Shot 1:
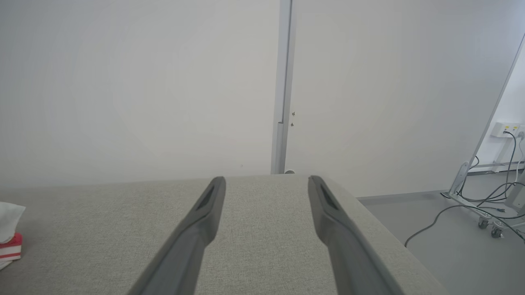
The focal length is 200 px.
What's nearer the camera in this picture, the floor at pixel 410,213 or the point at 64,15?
The point at 64,15, I think.
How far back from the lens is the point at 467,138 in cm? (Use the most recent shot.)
Close to 91.1 cm.
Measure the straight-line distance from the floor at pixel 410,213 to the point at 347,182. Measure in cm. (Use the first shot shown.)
Somewhere around 34.5 cm.
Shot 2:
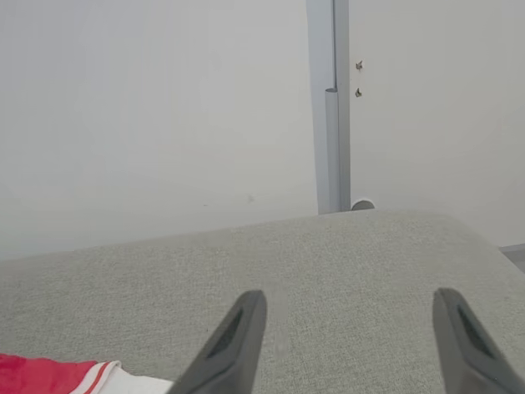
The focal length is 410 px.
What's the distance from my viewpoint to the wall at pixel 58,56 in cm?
Close to 51.9 cm.
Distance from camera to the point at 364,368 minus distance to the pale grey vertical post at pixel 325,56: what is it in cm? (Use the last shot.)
I'd say -35.1 cm.
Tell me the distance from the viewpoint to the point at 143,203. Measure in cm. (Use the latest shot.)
That's 61.3 cm.
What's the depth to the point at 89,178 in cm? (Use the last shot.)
Close to 58.7 cm.
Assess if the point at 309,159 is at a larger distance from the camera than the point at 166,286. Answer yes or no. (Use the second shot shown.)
yes
